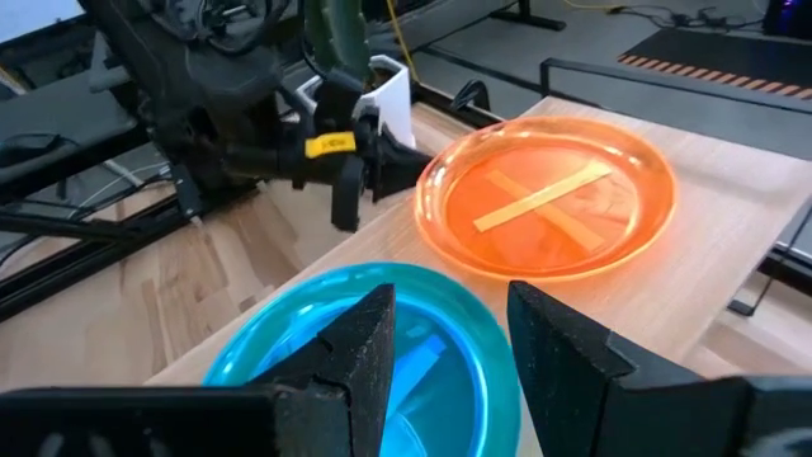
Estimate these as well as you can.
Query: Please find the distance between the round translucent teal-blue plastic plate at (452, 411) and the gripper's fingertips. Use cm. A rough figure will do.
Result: 8 centimetres
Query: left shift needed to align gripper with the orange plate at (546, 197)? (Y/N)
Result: N
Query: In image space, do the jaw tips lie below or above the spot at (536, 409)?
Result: above
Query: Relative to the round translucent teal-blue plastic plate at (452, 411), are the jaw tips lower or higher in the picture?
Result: higher
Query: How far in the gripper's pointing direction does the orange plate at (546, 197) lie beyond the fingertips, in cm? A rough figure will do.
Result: 16 centimetres
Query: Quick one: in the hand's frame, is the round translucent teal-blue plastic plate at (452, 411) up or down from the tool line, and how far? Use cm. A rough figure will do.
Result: down: 7 centimetres
